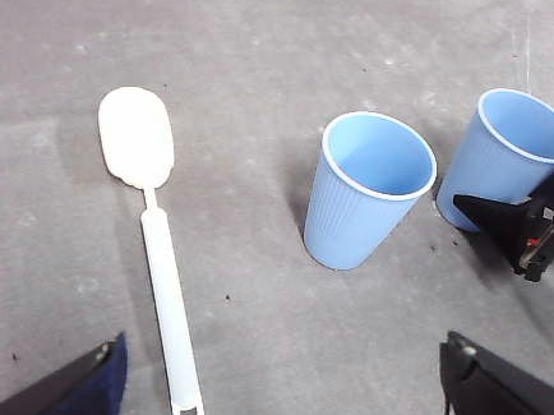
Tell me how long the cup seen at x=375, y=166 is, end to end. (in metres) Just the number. 0.117
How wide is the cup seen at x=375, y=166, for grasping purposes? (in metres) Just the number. 0.073
